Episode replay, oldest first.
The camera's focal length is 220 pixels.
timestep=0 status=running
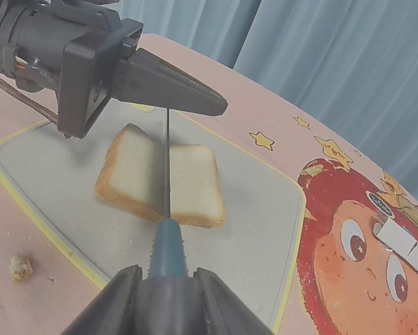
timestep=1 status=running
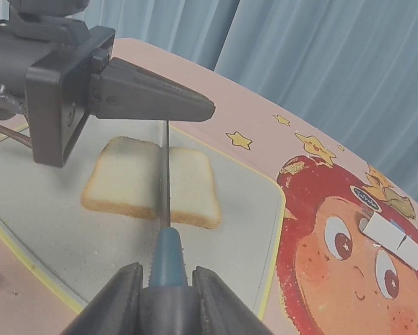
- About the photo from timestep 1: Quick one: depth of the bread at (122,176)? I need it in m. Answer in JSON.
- {"value_m": 0.153}
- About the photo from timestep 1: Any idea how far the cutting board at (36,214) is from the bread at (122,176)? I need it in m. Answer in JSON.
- {"value_m": 0.067}
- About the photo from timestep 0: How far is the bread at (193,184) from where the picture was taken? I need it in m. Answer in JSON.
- {"value_m": 0.165}
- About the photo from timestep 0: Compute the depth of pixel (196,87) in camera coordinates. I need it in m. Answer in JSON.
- {"value_m": 0.134}
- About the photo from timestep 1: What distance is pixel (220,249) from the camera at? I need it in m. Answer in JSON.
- {"value_m": 0.156}
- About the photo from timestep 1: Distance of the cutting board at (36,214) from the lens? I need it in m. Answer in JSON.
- {"value_m": 0.117}
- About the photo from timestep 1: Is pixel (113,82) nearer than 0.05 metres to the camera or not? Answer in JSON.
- {"value": false}
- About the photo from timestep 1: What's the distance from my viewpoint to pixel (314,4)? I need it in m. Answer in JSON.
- {"value_m": 0.686}
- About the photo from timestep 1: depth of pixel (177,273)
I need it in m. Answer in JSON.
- {"value_m": 0.074}
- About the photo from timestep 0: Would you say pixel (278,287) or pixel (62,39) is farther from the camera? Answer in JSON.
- {"value": "pixel (278,287)"}
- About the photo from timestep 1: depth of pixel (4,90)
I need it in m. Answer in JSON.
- {"value_m": 0.077}
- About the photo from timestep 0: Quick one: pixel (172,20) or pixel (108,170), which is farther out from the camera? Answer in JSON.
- {"value": "pixel (172,20)"}
